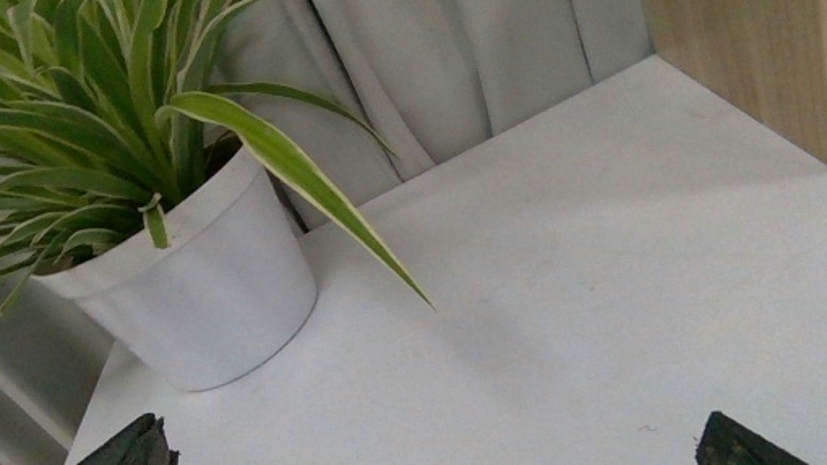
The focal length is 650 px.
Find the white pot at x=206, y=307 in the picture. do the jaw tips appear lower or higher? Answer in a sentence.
The jaw tips are lower in the picture.
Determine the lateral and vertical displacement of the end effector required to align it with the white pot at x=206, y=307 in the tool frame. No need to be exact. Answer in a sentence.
To center the white pot at x=206, y=307 on the tool axis, the gripper moves 111 millimeters to the left and 139 millimeters down.
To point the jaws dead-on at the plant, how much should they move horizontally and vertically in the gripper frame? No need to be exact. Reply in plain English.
153 millimeters to the left and 4 millimeters up, then it's aligned.
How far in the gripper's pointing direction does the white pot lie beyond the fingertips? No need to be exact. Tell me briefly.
Roughly 288 millimeters ahead of the tips.
